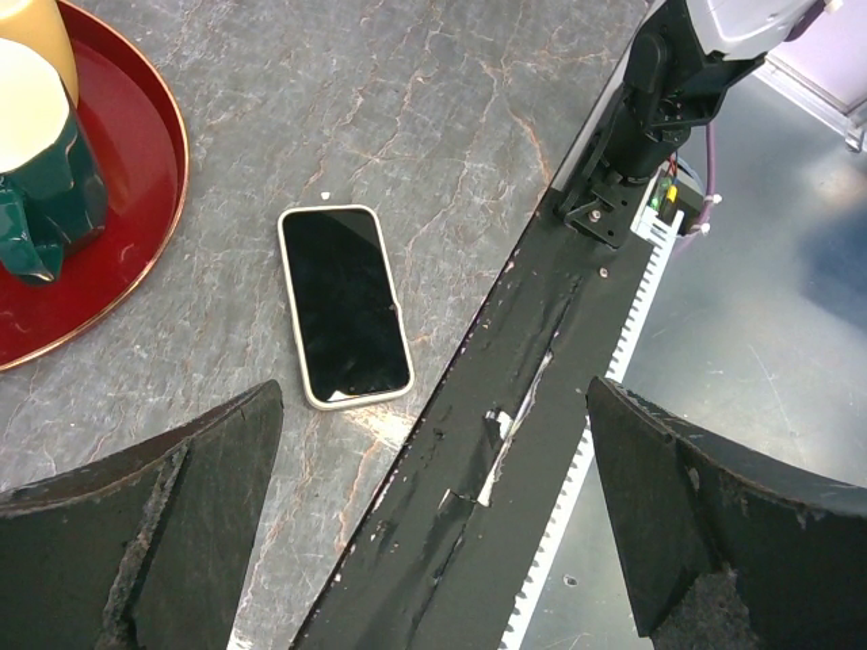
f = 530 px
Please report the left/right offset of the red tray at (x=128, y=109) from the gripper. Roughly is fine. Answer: left by 229 millimetres
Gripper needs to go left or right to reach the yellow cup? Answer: left
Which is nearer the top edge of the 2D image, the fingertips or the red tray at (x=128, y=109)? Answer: the red tray at (x=128, y=109)
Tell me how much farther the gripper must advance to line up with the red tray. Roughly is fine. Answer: 290 millimetres
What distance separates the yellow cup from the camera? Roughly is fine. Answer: 292 millimetres
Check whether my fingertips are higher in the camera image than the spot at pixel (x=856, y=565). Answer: yes
